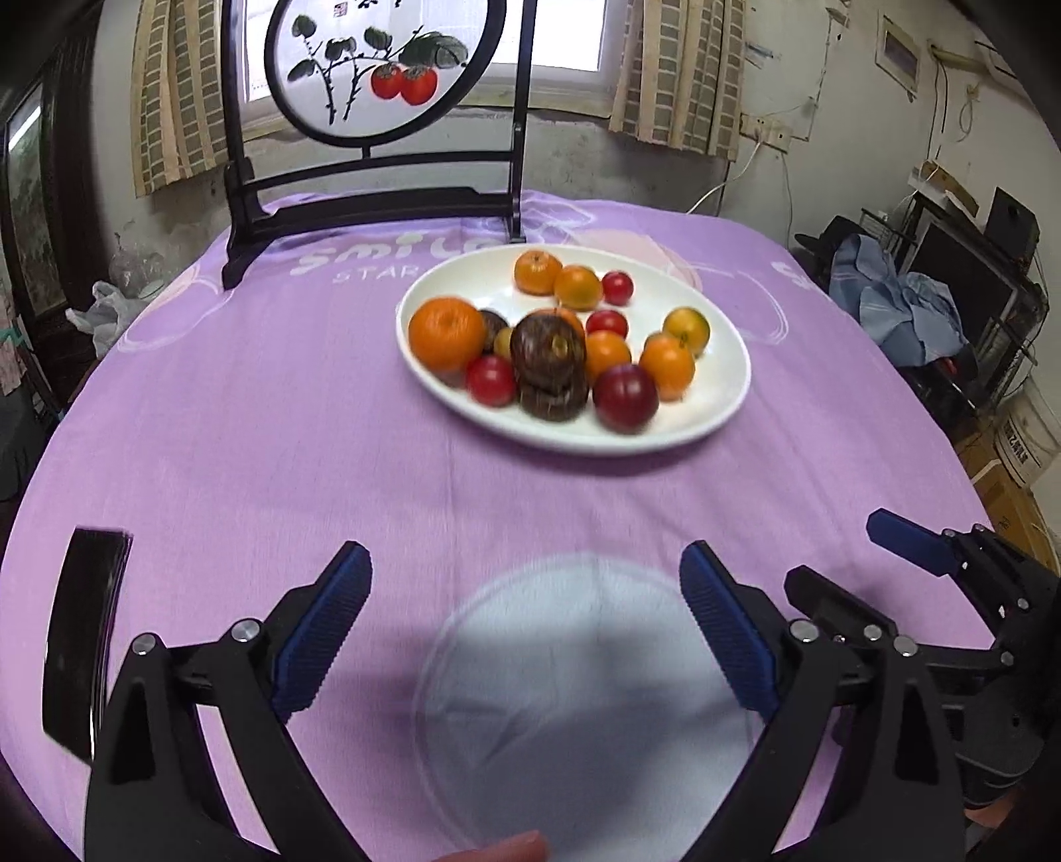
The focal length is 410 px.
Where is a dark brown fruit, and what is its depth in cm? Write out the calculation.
Pixel: (550, 349)
Opposite edges: (545, 392), (550, 315)
Apparent span = sqrt((550 - 545)^2 + (392 - 315)^2) = 77 px
True span ≈ 4.3 cm
Distance from the camera = focal length * true span / apparent span = 410 * 4.3 / 77 = 22.9 cm
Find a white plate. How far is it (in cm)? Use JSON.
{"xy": [722, 392], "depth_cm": 25.3}
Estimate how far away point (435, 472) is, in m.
0.217
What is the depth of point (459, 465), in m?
0.221
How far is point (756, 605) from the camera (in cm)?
7.7
